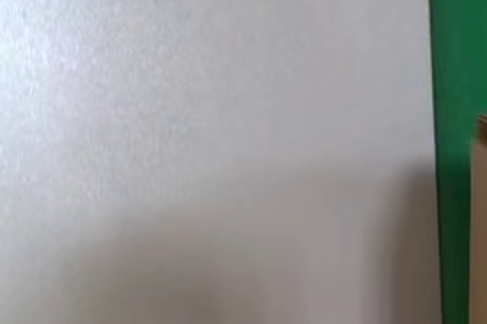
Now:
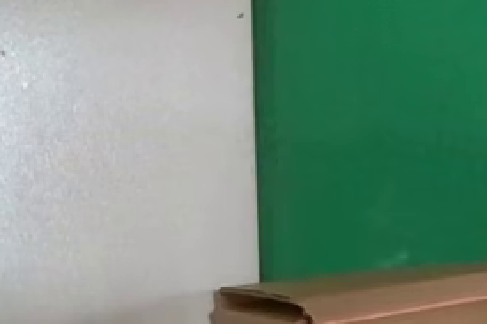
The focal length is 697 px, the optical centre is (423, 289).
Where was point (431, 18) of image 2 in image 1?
out of view
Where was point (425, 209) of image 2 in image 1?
out of view
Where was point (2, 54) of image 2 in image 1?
out of view
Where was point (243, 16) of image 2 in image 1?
out of view
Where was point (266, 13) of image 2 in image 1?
out of view
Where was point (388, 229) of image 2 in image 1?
out of view
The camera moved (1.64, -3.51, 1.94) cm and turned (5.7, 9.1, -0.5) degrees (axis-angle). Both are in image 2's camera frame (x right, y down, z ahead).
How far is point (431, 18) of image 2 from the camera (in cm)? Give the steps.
Same point in image 1: out of view, so can't triangulate
Estimated depth: about 22.6 cm
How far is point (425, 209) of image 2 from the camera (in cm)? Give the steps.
Same point in image 1: out of view, so can't triangulate
Estimated depth: about 22.8 cm
